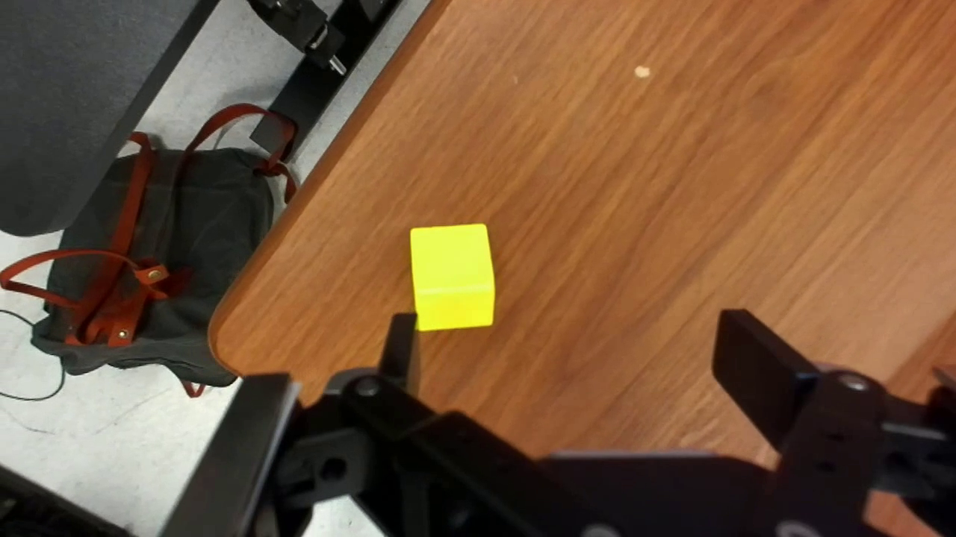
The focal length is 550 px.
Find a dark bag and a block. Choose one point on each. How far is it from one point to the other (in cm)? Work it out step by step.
Dark bag: pixel (164, 236), depth ≈ 72.3 cm
Block: pixel (452, 273), depth ≈ 19.7 cm
Gap across the image ≈ 40.6 cm
Depth gap = 72.3 - 19.7 = 52.6 cm
Straight-line distance = √(gap across the image² + depth gap²) = √(40.6² + 52.6²) = 66.4 cm
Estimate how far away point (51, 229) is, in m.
0.25
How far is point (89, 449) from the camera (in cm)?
96.9
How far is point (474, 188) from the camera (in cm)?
21.2
